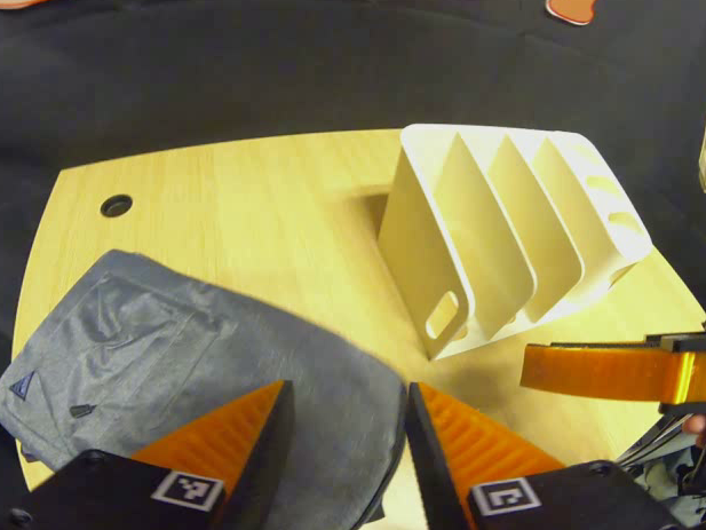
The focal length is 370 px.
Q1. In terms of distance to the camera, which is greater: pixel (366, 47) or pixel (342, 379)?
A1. pixel (366, 47)

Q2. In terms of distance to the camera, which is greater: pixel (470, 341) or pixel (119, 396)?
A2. pixel (470, 341)

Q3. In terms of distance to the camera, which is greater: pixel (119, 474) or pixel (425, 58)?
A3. pixel (425, 58)

